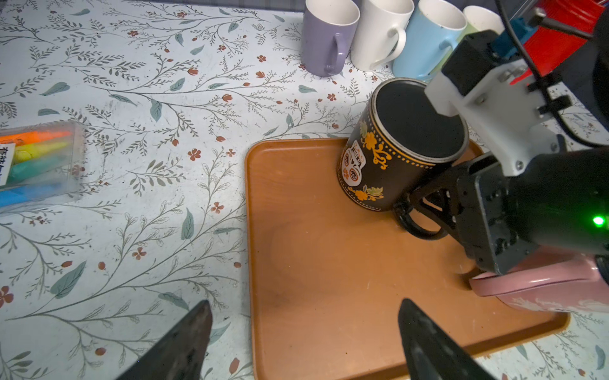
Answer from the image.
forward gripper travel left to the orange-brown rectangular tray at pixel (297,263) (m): 0.121
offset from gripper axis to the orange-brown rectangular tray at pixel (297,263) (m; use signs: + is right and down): (-0.007, 0.090)
